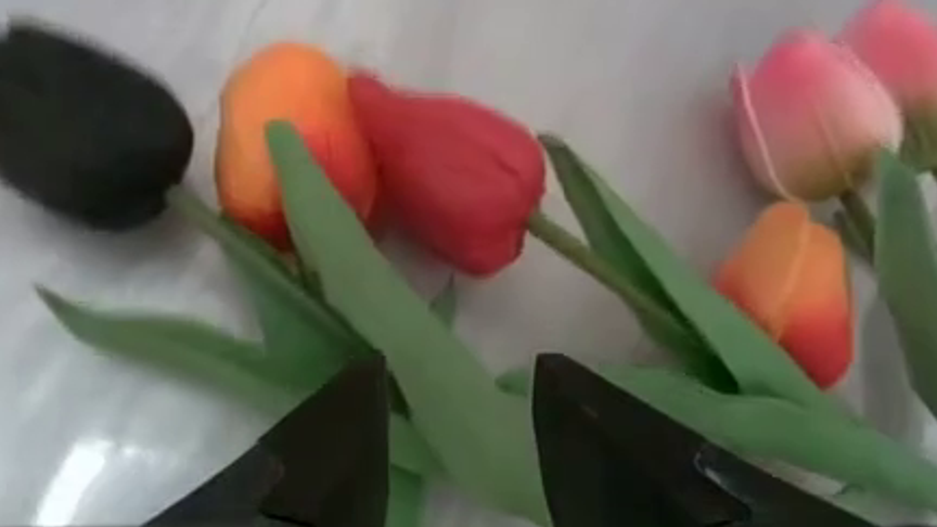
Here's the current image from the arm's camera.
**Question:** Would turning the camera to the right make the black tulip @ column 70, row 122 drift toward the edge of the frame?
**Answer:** yes

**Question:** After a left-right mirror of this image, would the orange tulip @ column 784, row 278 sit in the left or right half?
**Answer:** left

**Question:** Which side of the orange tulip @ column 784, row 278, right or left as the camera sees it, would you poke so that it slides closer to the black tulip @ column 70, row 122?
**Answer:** right

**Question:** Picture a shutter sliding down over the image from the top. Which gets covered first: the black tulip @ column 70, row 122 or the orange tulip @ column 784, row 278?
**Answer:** the black tulip

